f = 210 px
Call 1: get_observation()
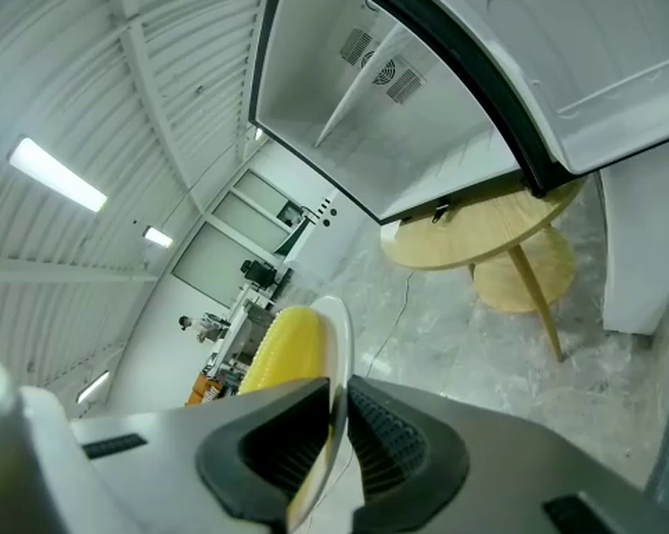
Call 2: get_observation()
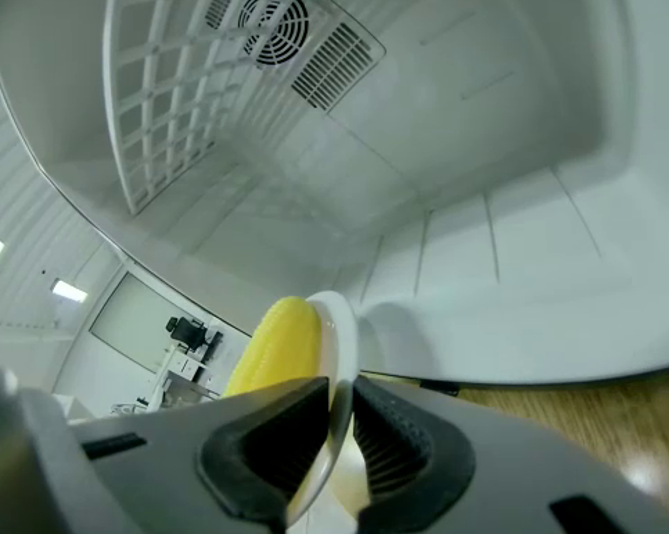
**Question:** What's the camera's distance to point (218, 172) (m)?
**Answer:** 0.26

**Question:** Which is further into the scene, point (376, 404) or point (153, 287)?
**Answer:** point (153, 287)

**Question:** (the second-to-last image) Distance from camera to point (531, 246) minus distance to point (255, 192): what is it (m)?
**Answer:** -4.30

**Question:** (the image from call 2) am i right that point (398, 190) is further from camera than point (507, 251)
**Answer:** yes

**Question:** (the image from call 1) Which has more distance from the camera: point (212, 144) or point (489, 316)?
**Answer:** point (212, 144)

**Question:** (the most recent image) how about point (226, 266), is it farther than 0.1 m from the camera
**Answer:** yes

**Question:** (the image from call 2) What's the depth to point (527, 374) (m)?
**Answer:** 0.07

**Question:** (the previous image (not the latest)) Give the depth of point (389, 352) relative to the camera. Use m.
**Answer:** 1.22

